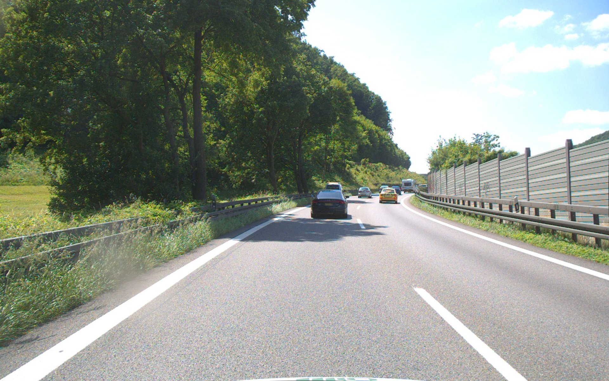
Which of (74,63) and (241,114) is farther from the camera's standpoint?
(241,114)

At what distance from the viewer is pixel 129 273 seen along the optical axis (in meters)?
8.35

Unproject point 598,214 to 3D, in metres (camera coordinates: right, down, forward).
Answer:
(7.69, 0.69, 13.63)

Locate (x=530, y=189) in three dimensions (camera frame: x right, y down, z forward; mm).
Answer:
(9522, 75, 22026)

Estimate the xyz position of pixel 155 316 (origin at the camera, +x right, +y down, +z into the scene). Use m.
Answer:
(-1.84, 1.46, 6.12)

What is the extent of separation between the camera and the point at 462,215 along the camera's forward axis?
87.1 feet

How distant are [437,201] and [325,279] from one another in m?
27.4

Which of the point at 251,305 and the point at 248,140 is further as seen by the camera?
the point at 248,140

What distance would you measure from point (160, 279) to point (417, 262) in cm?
531

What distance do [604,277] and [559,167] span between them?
1066cm

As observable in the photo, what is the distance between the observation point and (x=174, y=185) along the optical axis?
22.1 metres

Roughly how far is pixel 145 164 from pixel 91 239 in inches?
493

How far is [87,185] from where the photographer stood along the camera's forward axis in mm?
21266

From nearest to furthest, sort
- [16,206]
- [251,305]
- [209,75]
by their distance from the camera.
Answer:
1. [251,305]
2. [209,75]
3. [16,206]

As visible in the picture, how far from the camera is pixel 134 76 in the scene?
22544 millimetres

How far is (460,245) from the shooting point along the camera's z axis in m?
14.6

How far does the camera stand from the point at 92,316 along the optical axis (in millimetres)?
6027

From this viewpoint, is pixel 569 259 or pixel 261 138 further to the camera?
pixel 261 138

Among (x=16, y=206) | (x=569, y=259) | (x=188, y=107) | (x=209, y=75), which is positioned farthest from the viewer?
(x=16, y=206)

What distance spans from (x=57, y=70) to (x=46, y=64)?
1309mm

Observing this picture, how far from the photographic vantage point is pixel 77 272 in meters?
6.51

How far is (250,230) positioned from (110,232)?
967 cm

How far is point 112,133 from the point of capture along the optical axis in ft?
72.4
